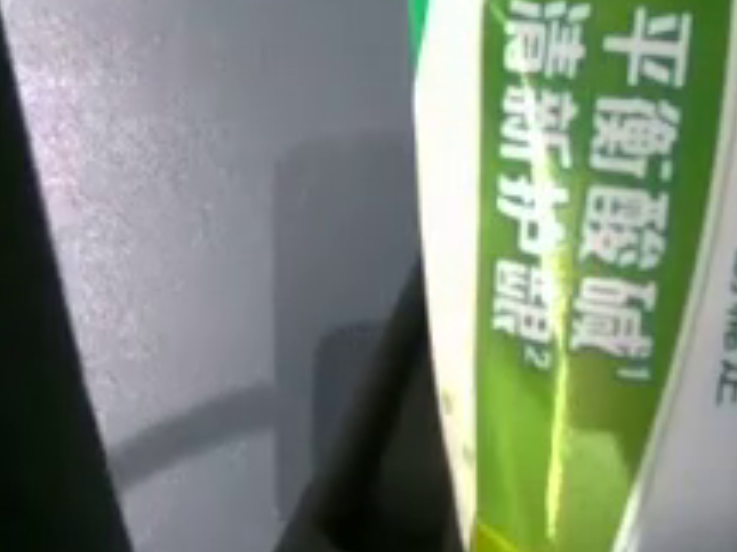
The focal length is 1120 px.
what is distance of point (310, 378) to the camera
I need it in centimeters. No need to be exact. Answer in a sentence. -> I'd say 16 centimeters.
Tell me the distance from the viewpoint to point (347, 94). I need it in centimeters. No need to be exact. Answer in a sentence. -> I'd say 15 centimeters.
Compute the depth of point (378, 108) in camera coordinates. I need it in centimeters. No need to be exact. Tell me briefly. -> About 15 centimeters.
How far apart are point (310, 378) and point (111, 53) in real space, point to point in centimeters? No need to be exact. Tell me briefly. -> 5 centimeters or so.
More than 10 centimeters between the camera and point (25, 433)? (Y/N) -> Y
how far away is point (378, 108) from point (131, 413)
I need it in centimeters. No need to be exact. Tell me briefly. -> roughly 5 centimeters
